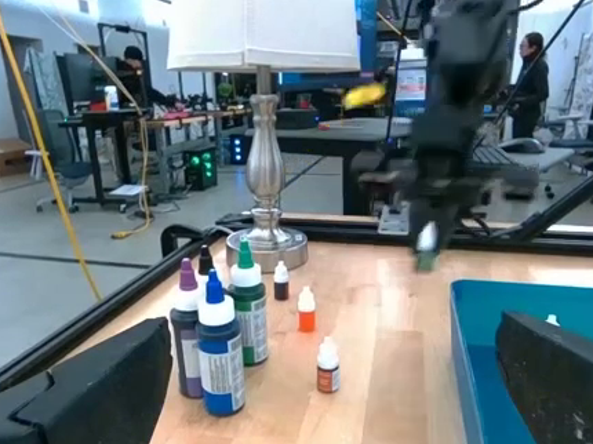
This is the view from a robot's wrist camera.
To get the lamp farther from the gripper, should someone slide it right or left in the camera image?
Left
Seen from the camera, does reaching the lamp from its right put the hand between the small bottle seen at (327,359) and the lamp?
Yes
